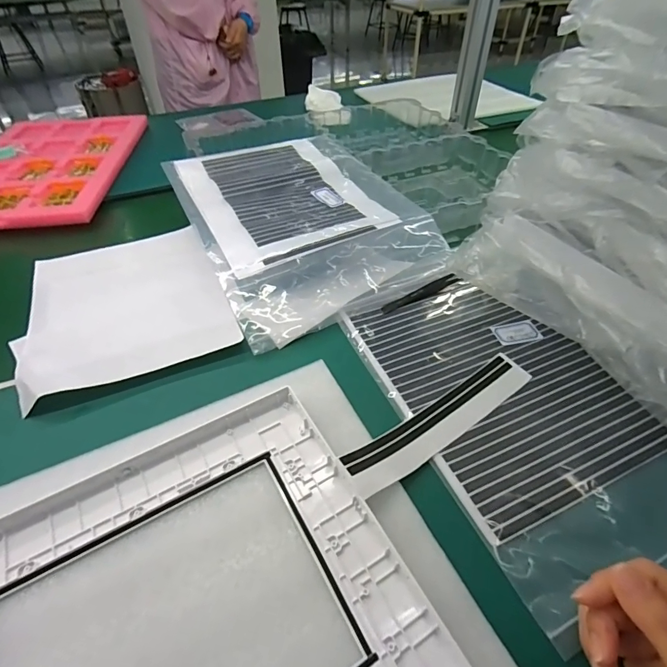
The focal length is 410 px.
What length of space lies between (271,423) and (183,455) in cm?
7.8

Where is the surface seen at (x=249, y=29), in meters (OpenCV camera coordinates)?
(-0.308, -1.118, 1.499)

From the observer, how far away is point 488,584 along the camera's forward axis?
11.31 inches

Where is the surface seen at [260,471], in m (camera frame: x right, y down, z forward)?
(-0.061, 0.115, 0.339)

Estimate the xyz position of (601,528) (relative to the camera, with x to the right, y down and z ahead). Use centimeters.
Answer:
(20.8, 15.1, 31.6)

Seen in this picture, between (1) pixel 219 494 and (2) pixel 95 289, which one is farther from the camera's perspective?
(2) pixel 95 289

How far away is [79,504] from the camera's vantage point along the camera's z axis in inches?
12.48

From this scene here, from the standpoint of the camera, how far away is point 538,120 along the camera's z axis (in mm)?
336

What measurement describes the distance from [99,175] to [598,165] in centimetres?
74.4

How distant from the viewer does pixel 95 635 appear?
0.864 feet

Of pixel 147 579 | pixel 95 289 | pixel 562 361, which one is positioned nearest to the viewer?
pixel 147 579

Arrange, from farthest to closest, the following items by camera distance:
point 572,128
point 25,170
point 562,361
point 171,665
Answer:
1. point 25,170
2. point 562,361
3. point 572,128
4. point 171,665

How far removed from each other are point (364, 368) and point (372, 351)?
28mm

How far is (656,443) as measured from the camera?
1.207ft

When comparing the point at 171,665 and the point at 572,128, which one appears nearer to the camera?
the point at 171,665

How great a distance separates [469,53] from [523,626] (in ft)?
3.174

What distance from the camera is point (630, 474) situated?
1.153ft

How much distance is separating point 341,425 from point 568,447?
0.675 ft

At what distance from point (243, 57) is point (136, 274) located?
4.651 ft

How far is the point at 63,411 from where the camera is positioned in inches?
15.53

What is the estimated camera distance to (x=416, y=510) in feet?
1.047

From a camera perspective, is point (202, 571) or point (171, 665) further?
point (202, 571)

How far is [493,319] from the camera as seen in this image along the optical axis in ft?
1.552
